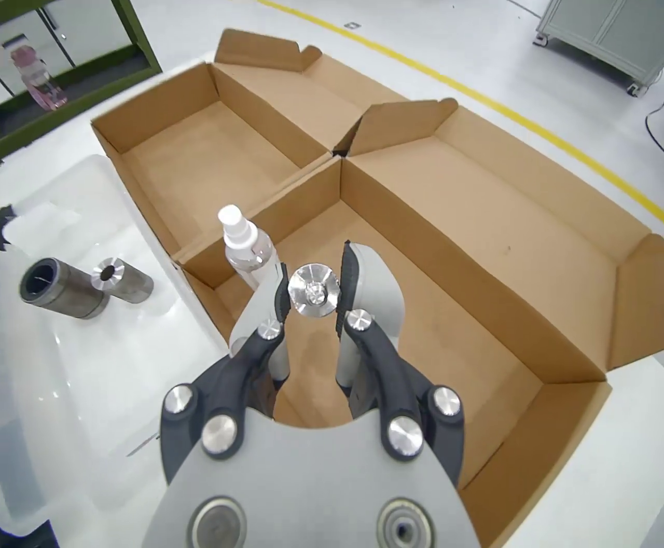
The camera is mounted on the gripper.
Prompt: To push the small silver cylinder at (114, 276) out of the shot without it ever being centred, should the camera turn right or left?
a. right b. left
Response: a. right

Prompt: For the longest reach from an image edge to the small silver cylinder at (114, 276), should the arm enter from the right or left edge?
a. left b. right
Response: b. right

